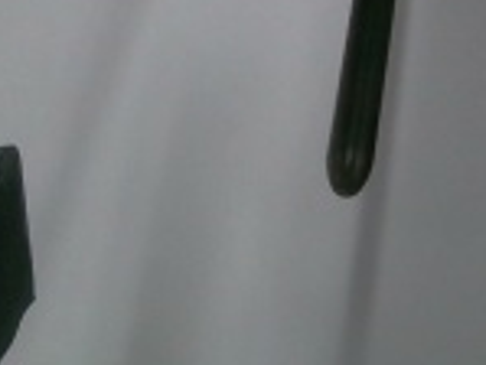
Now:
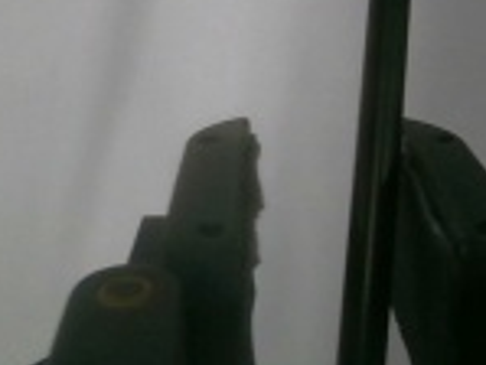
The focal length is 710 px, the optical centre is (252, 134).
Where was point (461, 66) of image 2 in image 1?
[467, 22]
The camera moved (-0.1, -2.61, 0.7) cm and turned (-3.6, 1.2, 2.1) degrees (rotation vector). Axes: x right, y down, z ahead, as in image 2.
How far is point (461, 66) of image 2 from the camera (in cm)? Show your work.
Match in image 1: (467, 22)
Lens distortion: small
Corrected for the turn = (467, 22) rotated by (3.6, -1.2, -2.1) degrees = (448, -31)
Disparity in y = -31 - 66 = -97 px
Pixels from centre = -31 - 134 = -165 px
Depth = (focal length × move down - pixels from centre × move ahead) / disparity = (710 × (-2.61) - (-165) × 0.7) / (-97) = (-1853.1 - (-115.5)) / (-97) = -1737.6 / (-97) = 17.9 cm
